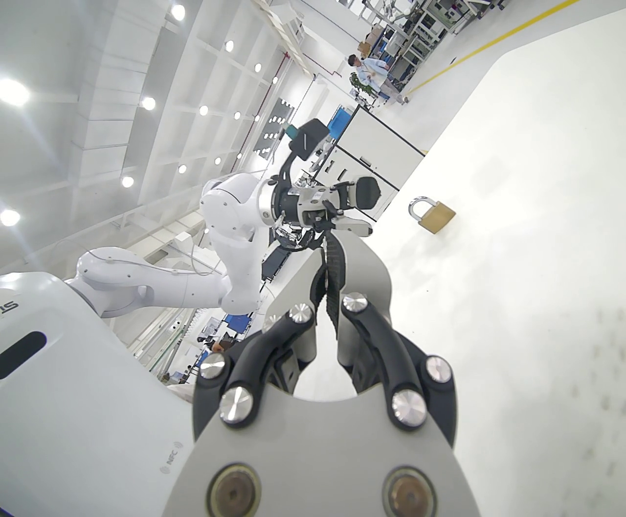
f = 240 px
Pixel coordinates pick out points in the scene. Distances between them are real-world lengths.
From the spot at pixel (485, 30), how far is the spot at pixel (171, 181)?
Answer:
Best guess: 576 centimeters.
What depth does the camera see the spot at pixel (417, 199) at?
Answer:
Around 34 centimeters.
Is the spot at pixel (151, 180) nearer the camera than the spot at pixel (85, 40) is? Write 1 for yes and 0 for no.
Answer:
0
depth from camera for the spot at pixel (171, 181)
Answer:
Its depth is about 489 centimeters.
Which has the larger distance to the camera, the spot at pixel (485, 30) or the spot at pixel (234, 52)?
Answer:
The farther one is the spot at pixel (234, 52).
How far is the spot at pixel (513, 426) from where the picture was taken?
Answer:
Around 14 centimeters.
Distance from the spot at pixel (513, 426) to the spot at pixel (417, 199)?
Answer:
Roughly 28 centimeters.
